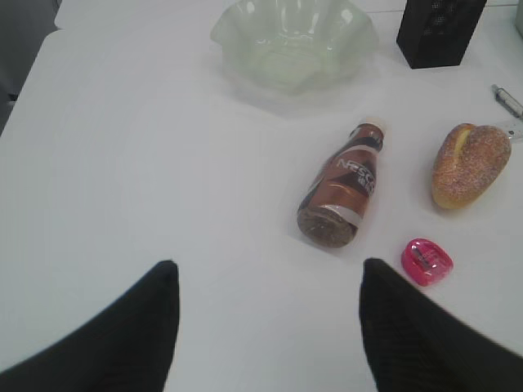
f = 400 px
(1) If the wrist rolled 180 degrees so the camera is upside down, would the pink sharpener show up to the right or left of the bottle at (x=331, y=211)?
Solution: left
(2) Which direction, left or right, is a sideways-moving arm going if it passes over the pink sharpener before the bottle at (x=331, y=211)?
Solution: left
